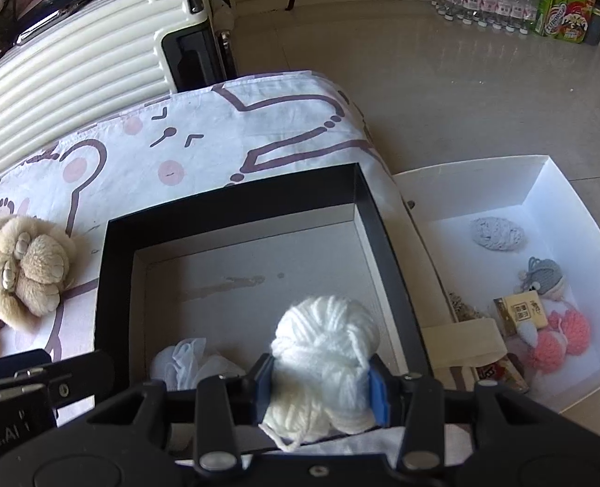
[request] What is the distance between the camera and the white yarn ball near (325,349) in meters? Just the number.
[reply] 0.125
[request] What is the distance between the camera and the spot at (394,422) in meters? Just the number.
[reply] 0.088
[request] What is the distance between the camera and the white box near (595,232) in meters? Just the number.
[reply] 0.329
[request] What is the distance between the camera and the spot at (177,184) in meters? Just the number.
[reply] 0.348
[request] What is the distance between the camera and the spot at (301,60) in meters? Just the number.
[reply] 0.807
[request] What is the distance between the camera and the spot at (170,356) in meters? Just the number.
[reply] 0.211
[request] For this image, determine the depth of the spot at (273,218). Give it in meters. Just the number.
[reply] 0.276
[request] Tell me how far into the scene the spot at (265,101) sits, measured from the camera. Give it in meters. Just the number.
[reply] 0.409
